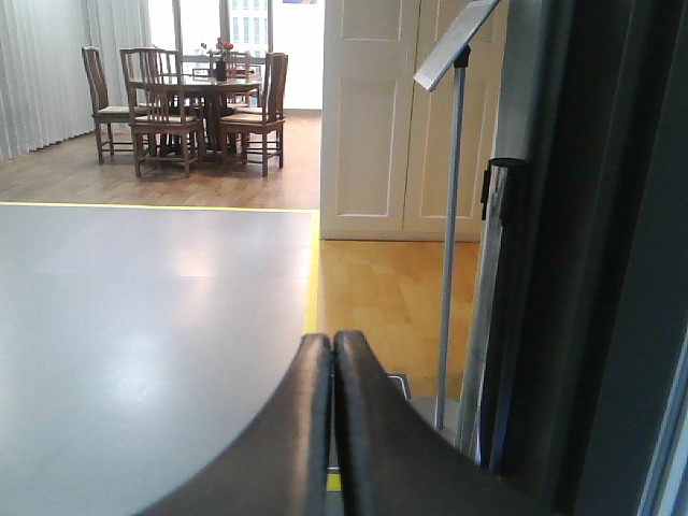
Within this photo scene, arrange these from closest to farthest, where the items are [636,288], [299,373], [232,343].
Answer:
[299,373]
[636,288]
[232,343]

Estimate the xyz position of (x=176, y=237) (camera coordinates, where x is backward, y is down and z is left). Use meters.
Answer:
(-2.703, -0.007, 0.767)

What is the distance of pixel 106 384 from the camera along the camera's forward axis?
1636 mm

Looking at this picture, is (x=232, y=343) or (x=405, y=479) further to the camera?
(x=232, y=343)

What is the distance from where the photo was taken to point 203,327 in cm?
186.4

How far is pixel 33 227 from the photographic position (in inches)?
113.07

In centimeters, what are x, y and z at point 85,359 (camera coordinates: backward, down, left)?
(-170.7, 38.4, 77.0)

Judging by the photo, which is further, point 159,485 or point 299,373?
point 159,485

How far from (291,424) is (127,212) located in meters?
3.219

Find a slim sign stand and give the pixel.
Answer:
(453, 215)

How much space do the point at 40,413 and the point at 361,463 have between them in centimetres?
175.7

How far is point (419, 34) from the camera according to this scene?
2373 millimetres

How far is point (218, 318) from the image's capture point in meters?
1.918

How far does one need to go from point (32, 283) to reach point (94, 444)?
1.048 m

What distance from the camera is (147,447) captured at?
144.0cm

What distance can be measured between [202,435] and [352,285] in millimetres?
911

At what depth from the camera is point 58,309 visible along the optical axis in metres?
2.007

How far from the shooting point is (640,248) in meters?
0.308
